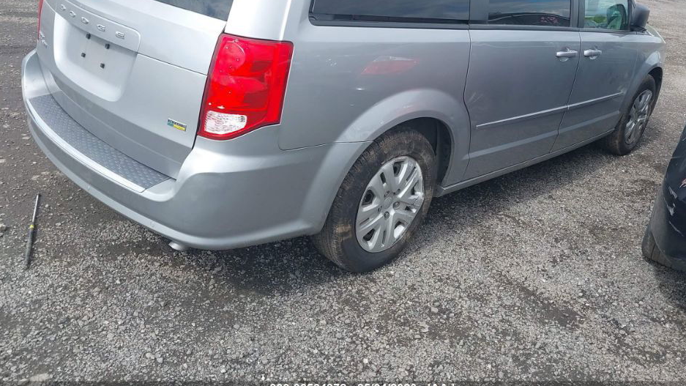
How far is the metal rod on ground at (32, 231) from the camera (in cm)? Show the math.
Edges: (38, 193), (26, 269)
Real size ≈ 38.0 cm
Apparent size = √((38 − 26)² + (269 − 193)²) = 77 px
Focal length ≈ 610 px
Depth = focal length × real size ÷ apparent size = 610 × 38.0 ÷ 77 = 301.0 cm
